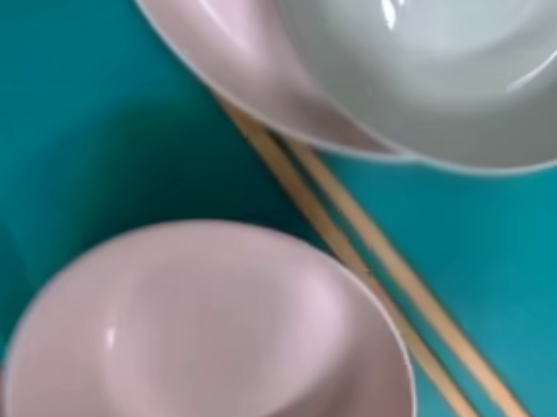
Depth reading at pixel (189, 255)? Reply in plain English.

Close to 8.2 inches.

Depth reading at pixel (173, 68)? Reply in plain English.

Close to 8.4 inches.

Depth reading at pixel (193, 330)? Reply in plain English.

Close to 8.8 inches.

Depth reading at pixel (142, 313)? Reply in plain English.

Close to 8.7 inches.

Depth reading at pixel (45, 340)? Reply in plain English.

Close to 8.1 inches.

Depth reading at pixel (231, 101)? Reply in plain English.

Close to 7.7 inches.

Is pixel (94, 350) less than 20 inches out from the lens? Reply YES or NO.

YES

